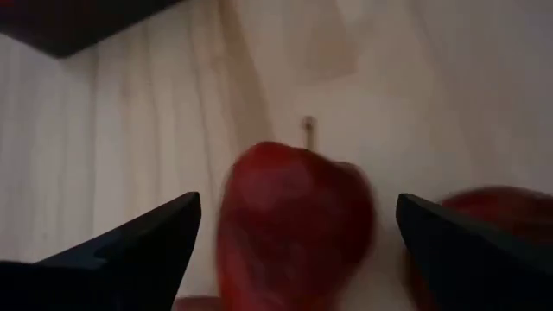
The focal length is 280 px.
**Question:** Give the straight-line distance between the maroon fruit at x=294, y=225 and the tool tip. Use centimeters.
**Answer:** Around 0.8 centimeters to the maroon fruit at x=294, y=225.

